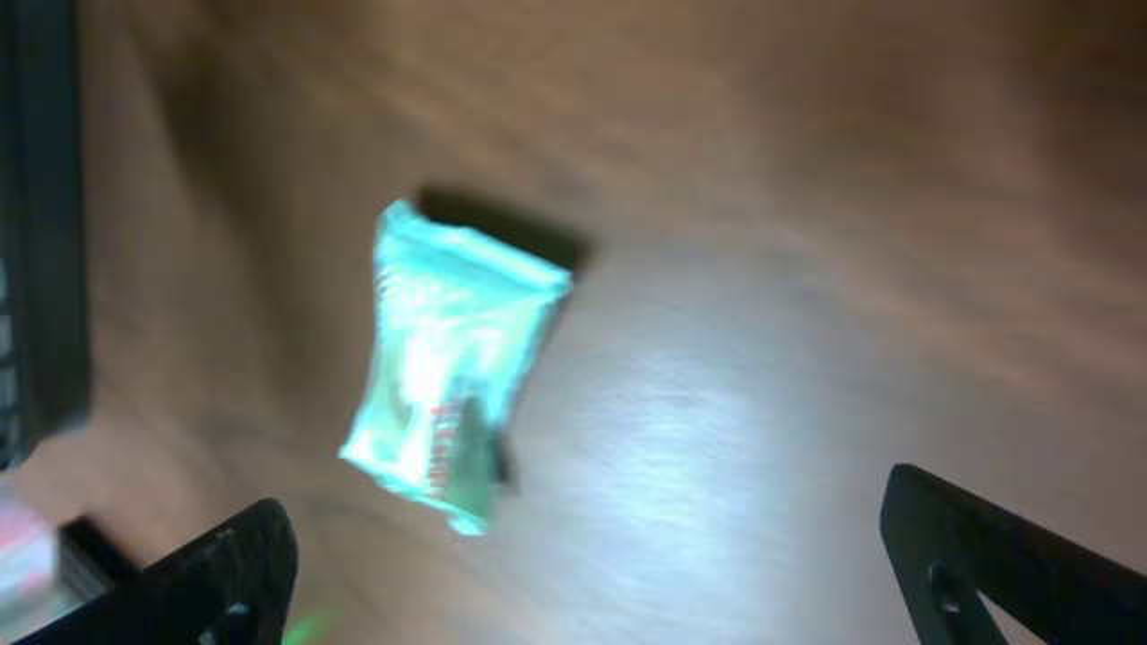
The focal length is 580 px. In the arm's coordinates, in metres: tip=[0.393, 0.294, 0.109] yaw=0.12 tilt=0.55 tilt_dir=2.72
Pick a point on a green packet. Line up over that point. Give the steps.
Green packet: at (468, 294)
Going straight down, the gripper lands at: (728, 377)
Offset right in the picture: about -0.090 m
Offset up in the picture: about 0.026 m
Picture right, in the arm's axes = (cos(yaw), sin(yaw)) = (cos(0.12), sin(0.12)) = (0.993, 0.120)
Picture up, in the arm's axes = (-sin(yaw), cos(yaw)) = (-0.120, 0.993)
Move = offset right * picture right + offset up * picture up = -0.090 * (0.993, 0.120) + 0.026 * (-0.120, 0.993) = (-0.092, 0.015) m
New position = tip + move = (0.393, 0.294) + (-0.092, 0.015) = (0.301, 0.309) m
Distance to move = sqrt((-0.092)^2 + 0.015^2) = 0.093 m
Already lined up (within 0.02 m)? 0.093 >= 0.02, so no
